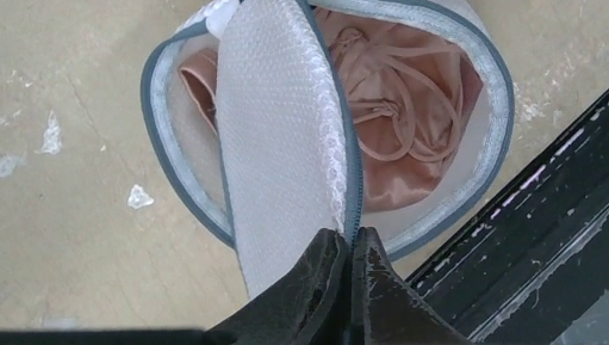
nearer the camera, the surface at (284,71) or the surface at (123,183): surface at (284,71)
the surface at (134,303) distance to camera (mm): 396
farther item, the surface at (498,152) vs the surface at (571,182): surface at (571,182)
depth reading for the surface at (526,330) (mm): 381
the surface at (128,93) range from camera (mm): 372
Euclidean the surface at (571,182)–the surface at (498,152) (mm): 193
